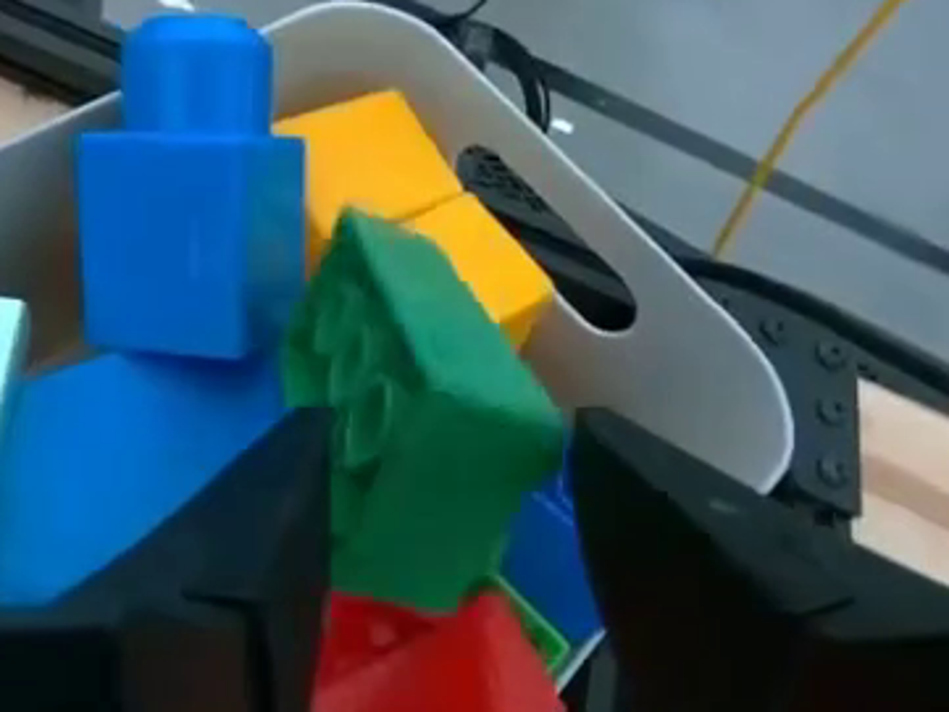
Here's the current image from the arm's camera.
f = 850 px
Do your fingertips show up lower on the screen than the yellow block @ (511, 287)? yes
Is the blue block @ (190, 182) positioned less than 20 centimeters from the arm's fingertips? yes
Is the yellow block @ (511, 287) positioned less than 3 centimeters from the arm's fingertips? no
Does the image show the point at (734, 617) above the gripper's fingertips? no
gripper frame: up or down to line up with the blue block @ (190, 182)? up
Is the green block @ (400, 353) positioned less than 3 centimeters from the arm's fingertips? yes
